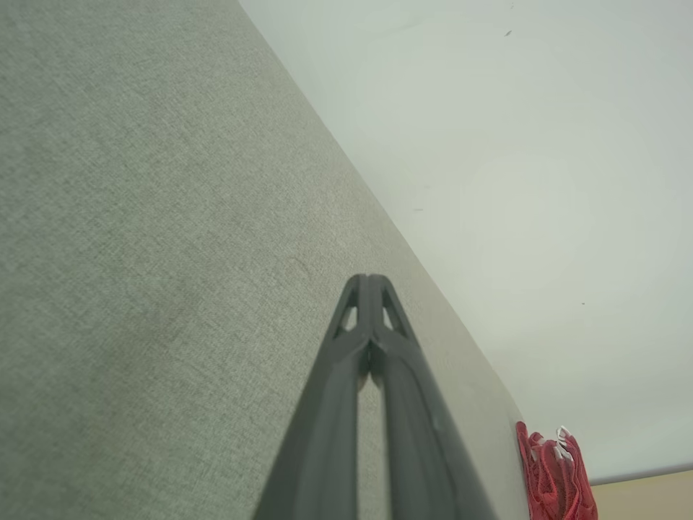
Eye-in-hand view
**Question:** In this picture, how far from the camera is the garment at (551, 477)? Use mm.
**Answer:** 469 millimeters.

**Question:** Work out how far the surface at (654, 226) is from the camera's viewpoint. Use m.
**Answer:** Depth: 0.63 meters.

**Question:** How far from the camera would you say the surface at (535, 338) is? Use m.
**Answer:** About 0.82 meters from the camera.

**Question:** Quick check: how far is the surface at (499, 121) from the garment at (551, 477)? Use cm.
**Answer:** Roughly 55 centimeters.

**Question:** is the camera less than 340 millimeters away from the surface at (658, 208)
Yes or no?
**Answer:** No.

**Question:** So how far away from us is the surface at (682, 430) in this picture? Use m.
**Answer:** About 0.95 meters from the camera.

